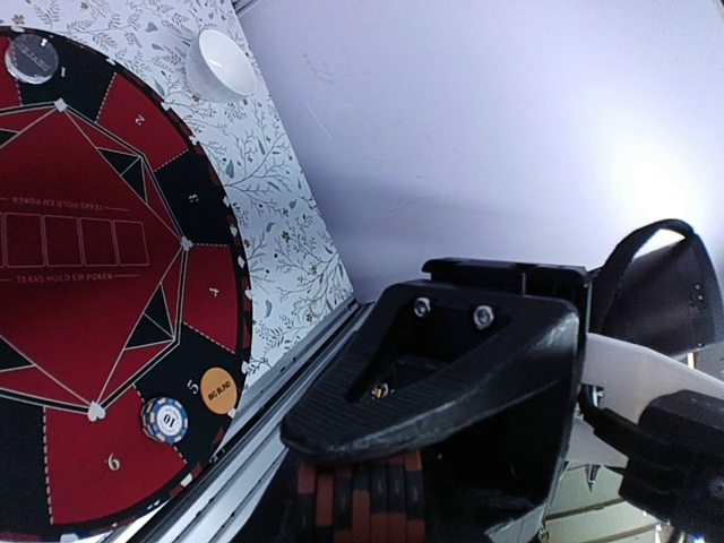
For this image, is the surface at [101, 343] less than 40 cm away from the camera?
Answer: yes
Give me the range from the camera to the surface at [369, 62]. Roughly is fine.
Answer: about 67 cm
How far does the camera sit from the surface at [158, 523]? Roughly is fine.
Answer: about 25 cm
